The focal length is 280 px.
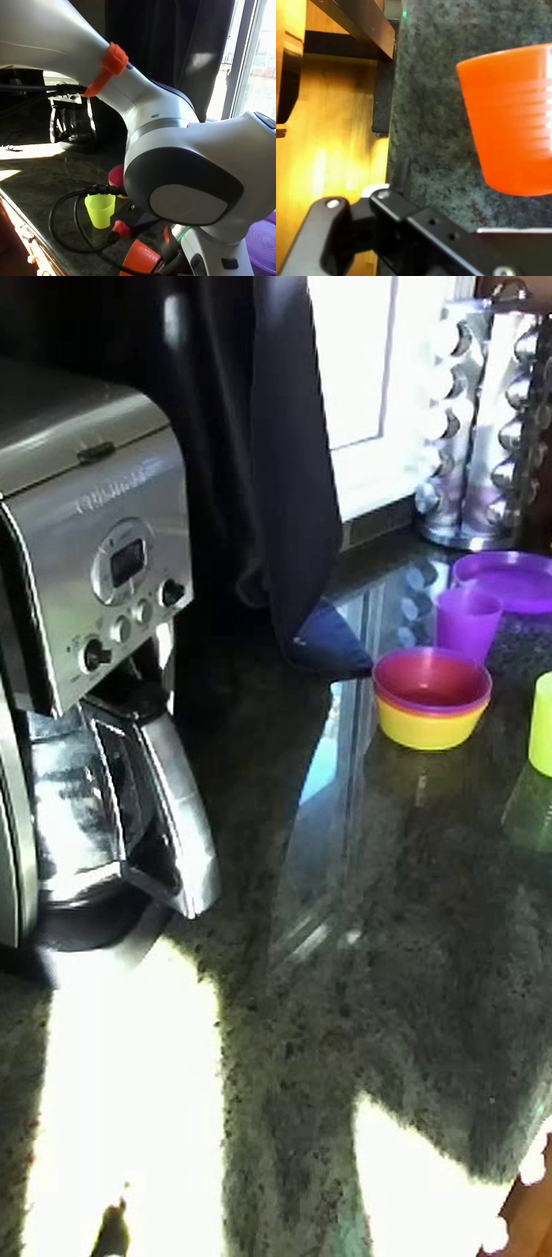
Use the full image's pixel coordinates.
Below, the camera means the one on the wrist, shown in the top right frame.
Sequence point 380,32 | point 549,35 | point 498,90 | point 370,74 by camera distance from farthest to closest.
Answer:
point 370,74 > point 380,32 > point 549,35 > point 498,90

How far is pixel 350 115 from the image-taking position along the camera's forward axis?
1.234 metres

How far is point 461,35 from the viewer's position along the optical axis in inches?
8.58

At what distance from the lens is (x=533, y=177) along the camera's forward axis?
159 millimetres

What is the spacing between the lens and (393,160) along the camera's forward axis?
23.2 centimetres

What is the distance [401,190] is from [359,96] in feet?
3.736

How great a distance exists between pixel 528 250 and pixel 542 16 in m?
0.186

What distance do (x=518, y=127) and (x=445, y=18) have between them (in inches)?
4.57

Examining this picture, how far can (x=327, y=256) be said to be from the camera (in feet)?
0.277

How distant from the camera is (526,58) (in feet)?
0.458

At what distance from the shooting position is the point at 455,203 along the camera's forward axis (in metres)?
0.222

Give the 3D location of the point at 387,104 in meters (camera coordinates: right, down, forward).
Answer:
(-0.098, -0.125, 1.055)

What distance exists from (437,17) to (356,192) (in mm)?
1103

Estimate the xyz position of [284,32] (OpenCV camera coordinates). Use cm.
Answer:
(-17.9, -14.6, 40.4)

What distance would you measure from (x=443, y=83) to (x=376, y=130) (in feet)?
2.853

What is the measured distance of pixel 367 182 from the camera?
4.022 ft

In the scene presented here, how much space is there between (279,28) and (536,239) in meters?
0.414

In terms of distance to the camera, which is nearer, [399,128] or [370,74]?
[399,128]

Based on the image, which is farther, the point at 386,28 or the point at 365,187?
the point at 365,187

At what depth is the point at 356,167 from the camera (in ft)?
4.055

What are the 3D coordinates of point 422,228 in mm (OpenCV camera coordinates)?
(3, 28, 87)

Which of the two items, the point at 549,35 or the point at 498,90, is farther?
the point at 549,35

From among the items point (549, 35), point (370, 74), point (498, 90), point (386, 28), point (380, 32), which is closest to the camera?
point (498, 90)
